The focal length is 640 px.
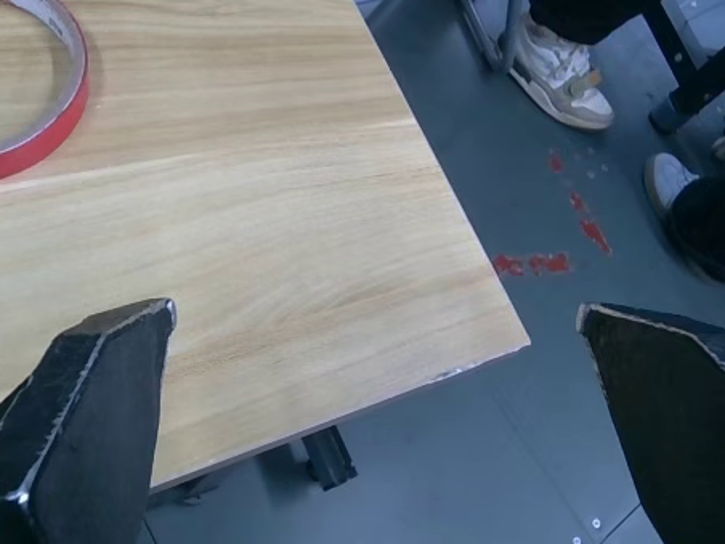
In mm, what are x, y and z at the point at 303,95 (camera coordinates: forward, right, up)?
(242, -23, 68)

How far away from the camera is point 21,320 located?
170 mm

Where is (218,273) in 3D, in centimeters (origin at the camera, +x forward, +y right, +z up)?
(19.8, -4.6, 0.0)

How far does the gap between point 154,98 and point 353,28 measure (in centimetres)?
9.6

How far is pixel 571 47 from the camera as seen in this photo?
1.144 meters

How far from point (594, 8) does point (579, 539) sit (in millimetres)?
841

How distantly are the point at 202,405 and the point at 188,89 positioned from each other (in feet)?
0.377

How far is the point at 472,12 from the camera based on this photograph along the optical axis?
1193mm

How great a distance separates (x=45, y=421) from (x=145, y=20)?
205 millimetres

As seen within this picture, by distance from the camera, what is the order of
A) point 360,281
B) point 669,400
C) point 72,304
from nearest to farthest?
1. point 669,400
2. point 72,304
3. point 360,281

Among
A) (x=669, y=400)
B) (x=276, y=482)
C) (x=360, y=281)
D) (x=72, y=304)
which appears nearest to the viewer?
(x=669, y=400)

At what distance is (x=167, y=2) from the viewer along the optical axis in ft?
0.775

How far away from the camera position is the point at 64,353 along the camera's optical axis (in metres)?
0.073

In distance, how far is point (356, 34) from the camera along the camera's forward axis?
26.8 centimetres

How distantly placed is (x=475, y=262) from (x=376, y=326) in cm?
5.1

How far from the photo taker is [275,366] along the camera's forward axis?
19.2 cm

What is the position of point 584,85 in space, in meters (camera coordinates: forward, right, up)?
(1.182, 0.411, 0.346)

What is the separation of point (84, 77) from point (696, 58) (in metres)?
1.375

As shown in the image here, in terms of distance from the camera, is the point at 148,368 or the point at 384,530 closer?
the point at 148,368

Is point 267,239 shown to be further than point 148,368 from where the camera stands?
Yes

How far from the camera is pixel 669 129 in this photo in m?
1.327

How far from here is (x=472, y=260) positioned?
237 mm

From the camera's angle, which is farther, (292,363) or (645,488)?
(292,363)
